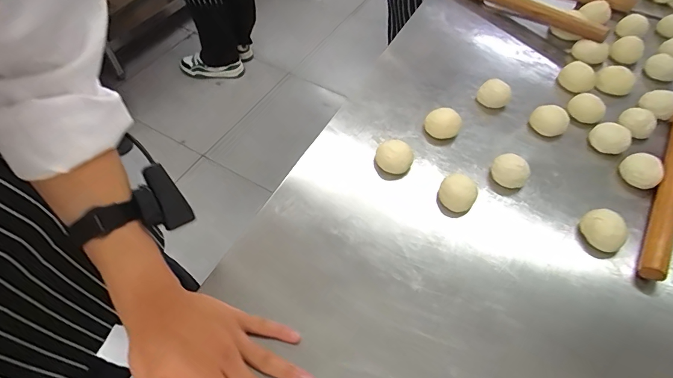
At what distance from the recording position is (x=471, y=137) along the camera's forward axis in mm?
570

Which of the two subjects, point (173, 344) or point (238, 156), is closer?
point (173, 344)

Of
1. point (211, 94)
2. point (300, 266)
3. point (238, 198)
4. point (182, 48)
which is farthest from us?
point (182, 48)

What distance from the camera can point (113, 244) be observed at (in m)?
0.358

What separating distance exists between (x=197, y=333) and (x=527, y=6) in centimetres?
78.8

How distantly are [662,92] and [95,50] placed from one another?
75.9 cm

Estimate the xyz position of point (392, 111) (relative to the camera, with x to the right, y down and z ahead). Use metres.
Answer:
(0.085, -0.118, 0.593)

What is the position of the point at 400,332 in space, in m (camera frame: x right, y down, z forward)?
(0.067, 0.151, 0.411)

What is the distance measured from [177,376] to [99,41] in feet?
1.002

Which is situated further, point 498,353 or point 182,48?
point 182,48

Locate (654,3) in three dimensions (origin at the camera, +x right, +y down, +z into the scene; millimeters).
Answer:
(650, -379, 800)

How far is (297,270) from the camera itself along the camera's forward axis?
451 millimetres

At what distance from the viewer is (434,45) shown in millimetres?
1294

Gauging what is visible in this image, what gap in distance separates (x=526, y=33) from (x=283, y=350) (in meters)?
0.711

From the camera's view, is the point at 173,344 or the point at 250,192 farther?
the point at 250,192

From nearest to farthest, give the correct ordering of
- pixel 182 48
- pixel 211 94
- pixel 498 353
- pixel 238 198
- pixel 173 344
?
pixel 173 344 → pixel 498 353 → pixel 238 198 → pixel 211 94 → pixel 182 48

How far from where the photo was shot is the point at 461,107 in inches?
24.07

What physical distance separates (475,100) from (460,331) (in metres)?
0.368

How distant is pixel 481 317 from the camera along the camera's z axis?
1.366 feet

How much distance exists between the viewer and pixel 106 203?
1.172 ft

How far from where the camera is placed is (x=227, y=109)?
1797mm

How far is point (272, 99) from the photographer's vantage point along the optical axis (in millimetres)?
1849

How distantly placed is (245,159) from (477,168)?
1.073 meters
